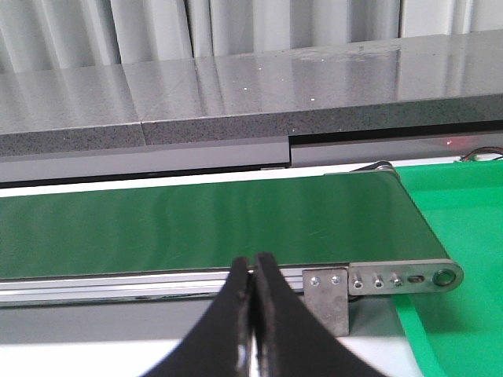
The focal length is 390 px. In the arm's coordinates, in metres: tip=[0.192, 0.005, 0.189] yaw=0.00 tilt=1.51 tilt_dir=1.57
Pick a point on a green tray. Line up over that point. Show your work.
Green tray: at (453, 327)
Where the gripper would land: below the image
Error right in the image ≈ 0.147 m
Error up in the image ≈ 0.144 m
Image right, in the arm's axes = (cos(yaw), sin(yaw)) = (cos(0.00), sin(0.00)) = (1.000, 0.000)
Image up, in the arm's axes = (-sin(yaw), cos(yaw)) = (0.000, 1.000)
Move = error right × image right + error up × image up = 0.147 × (1.000, 0.000) + 0.144 × (0.000, 1.000) = (0.147, 0.144) m
Goal = tip + move = (0.192, 0.005) + (0.147, 0.144) = (0.339, 0.149) m
Length of the move = √(0.147² + 0.144²) = 0.206 m
Lined up already (within 0.02 m)? 0.206 ≥ 0.02, so no
